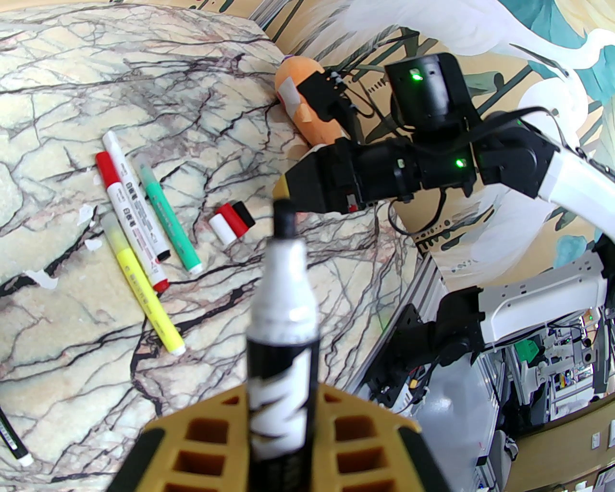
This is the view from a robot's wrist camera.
Could you check which is nearer to the camera, the white pen barrels at (131, 217) or the black marker at (284, 313)? Reply in plain English.
=> The black marker, I think.
Could you check which is nearer to the camera, the point at (312, 253) or the point at (352, 58)? Reply in plain English.
=> The point at (312, 253), I think.
Could you check which is nearer to the camera, the point at (405, 52) or the point at (110, 323)? Reply in plain English.
=> The point at (110, 323), I think.
Could you check which is nearer to the camera, the point at (231, 172) or the point at (153, 301)? Reply in plain English.
=> The point at (153, 301), I think.
How far do you reckon the black marker at (284, 313) is from the white pen barrels at (131, 217)? Reply in plain English.
=> I'd say 243 millimeters.
